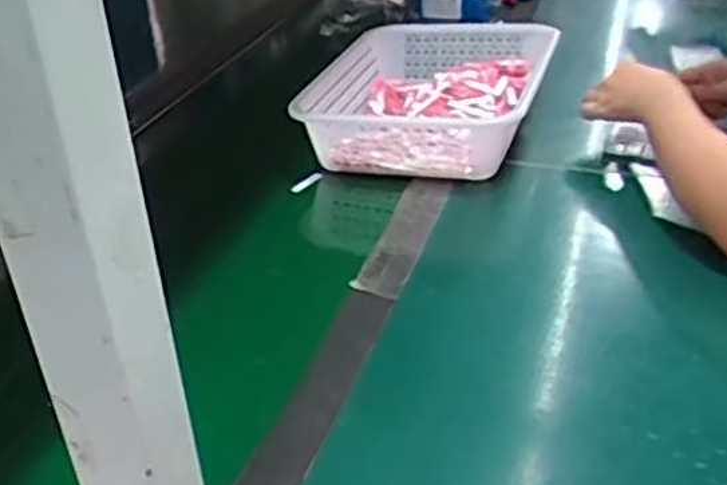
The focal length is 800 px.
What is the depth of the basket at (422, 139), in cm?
104.4
